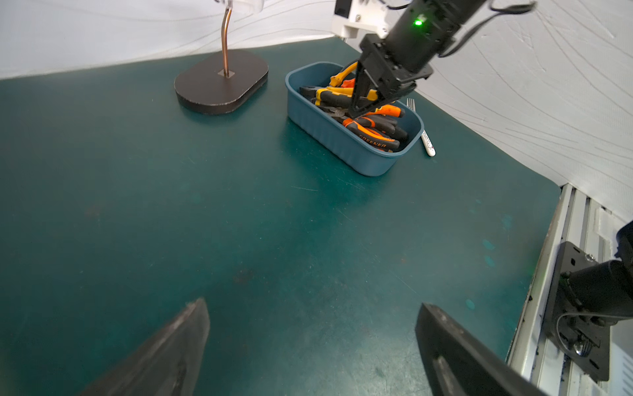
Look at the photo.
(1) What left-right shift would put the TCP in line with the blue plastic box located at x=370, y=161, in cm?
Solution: right: 9.0
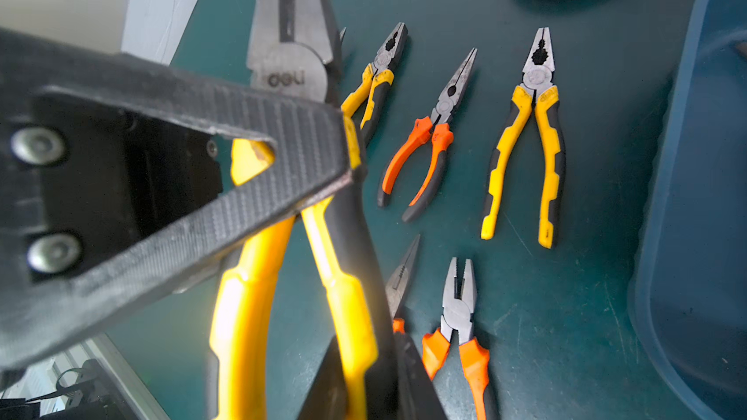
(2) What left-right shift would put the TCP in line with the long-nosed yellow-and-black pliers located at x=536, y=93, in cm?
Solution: right: 13.5
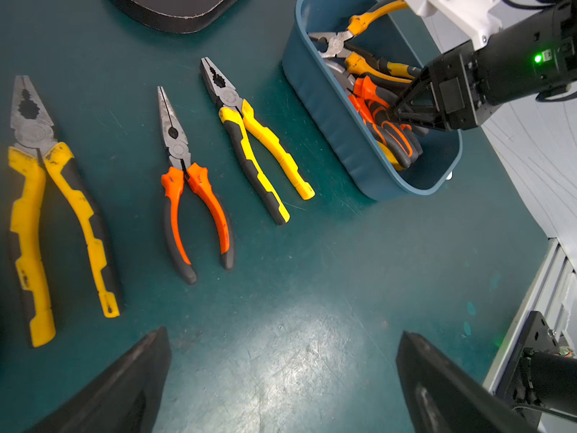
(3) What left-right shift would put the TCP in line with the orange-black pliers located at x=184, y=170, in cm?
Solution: left: 8.8
